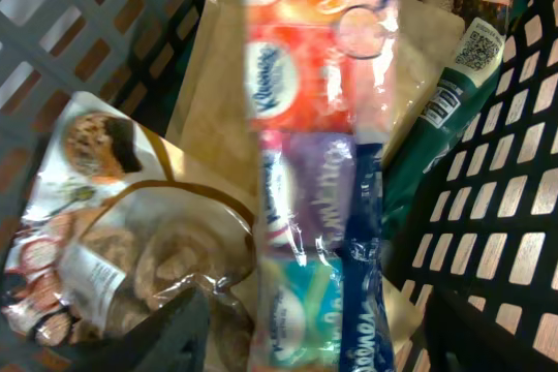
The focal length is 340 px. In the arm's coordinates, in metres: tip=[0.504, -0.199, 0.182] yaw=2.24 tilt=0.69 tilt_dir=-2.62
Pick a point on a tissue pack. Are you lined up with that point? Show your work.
Tissue pack: pixel (307, 177)
Where the gripper would land if lowered straight down: (307, 292)
Offset right in the image ≈ -0.002 m
Offset up in the image ≈ 0.047 m
Image right, in the arm's axes = (cos(yaw), sin(yaw)) = (cos(2.24), sin(2.24)) = (-0.620, 0.784)
Image up, in the arm's axes = (-sin(yaw), cos(yaw)) = (-0.784, -0.620)
Move = offset right × image right + offset up × image up = -0.002 × (-0.620, 0.784) + 0.047 × (-0.784, -0.620) = (-0.036, -0.031) m
Goal = tip + move = (0.504, -0.199) + (-0.036, -0.031) = (0.468, -0.230) m
Distance to move = √((-0.036)² + (-0.031)²) = 0.048 m
Lined up (within 0.02 m)? 0.048 ≥ 0.02, so no
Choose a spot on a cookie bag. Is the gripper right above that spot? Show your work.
Cookie bag: pixel (106, 238)
Where the gripper would land if lowered straight down: (307, 292)
Offset right in the image ≈ -0.111 m
Offset up in the image ≈ 0.024 m
Image right, in the arm's axes = (cos(yaw), sin(yaw)) = (cos(2.24), sin(2.24)) = (-0.620, 0.784)
Image up, in the arm's axes = (-sin(yaw), cos(yaw)) = (-0.784, -0.620)
Move = offset right × image right + offset up × image up = -0.111 × (-0.620, 0.784) + 0.024 × (-0.784, -0.620) = (0.050, -0.102) m
Goal = tip + move = (0.504, -0.199) + (0.050, -0.102) = (0.554, -0.301) m
Distance to move = √(0.050² + (-0.102)²) = 0.114 m
Lined up (within 0.02 m)? 0.114 ≥ 0.02, so no
